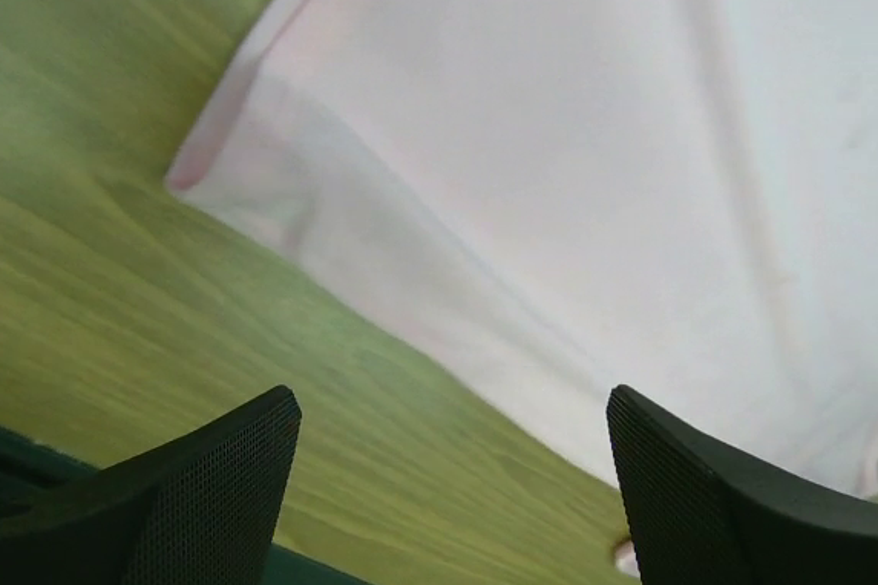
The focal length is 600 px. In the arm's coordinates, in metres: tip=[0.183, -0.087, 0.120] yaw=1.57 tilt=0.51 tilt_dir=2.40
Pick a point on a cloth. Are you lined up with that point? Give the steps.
Cloth: pixel (661, 173)
Going straight down, the gripper lands at: (353, 231)
Gap right in the image ≈ 0.153 m
Gap up in the image ≈ 0.009 m
Image right, in the arm's axes = (cos(yaw), sin(yaw)) = (cos(1.57), sin(1.57)) = (0.001, 1.000)
Image up, in the arm's axes = (-sin(yaw), cos(yaw)) = (-1.000, 0.001)
Move = gap right × image right + gap up × image up = 0.153 × (0.001, 1.000) + 0.009 × (-1.000, 0.001) = (-0.009, 0.153) m
Goal = tip + move = (0.183, -0.087) + (-0.009, 0.153) = (0.174, 0.066) m
Distance to move = √((-0.009)² + 0.153²) = 0.153 m
Lined up (within 0.02 m)? 0.153 ≥ 0.02, so no
